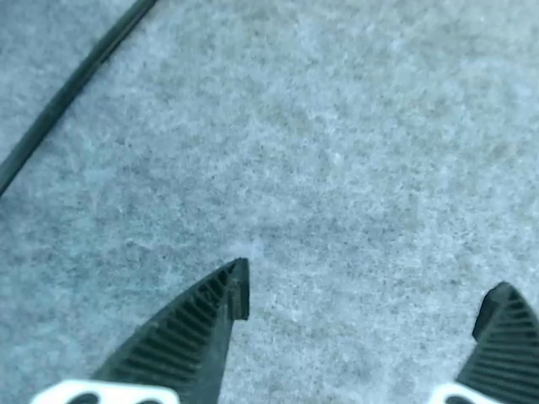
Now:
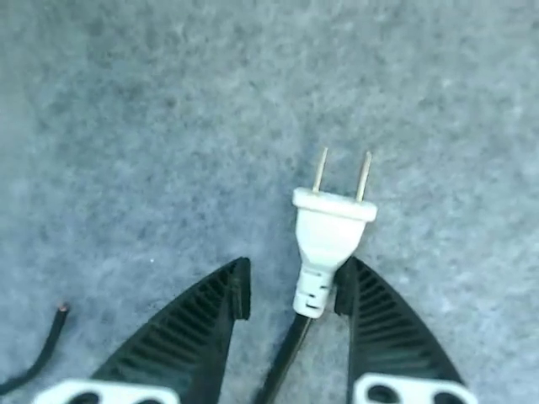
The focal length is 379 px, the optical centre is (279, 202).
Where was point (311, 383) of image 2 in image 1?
[149, 43]
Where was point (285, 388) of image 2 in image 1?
[124, 43]
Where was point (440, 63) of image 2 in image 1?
out of view
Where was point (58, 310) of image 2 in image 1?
out of view
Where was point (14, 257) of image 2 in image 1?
out of view
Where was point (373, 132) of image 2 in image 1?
out of view
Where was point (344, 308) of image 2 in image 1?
on the gripper
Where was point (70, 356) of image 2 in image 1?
out of view
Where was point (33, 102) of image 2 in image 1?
out of view
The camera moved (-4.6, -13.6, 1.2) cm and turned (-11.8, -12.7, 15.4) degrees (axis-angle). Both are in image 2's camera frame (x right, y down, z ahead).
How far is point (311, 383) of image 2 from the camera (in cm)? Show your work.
In image 1: (149, 43)
Lens distortion: small
With the camera's turn undone = (149, 43) rotated by (11.8, 12.7, -15.4) degrees = (180, -11)
Parallax in y = -11 - 383 = -394 px
Pixels from centre = -11 - 202 = -213 px
Depth = (focal length * move down - pixels from centre * move ahead) / parallax = (379 * (-13.6) - (-213) * 1.2) / (-394) = (-5154.4 - (-255.6)) / (-394) = -4898.8 / (-394) = 12.4 cm
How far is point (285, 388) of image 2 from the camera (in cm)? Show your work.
In image 1: (124, 43)
Lens distortion: small
With the camera's turn undone = (124, 43) rotated by (11.8, 12.7, -15.4) degrees = (157, -2)
Parallax in y = -2 - 388 = -390 px
Pixels from centre = -2 - 202 = -204 px
Depth = (focal length * move down - pixels from centre * move ahead) / parallax = (379 * (-13.6) - (-204) * 1.2) / (-390) = (-5154.4 - (-244.8)) / (-390) = -4909.6 / (-390) = 12.6 cm
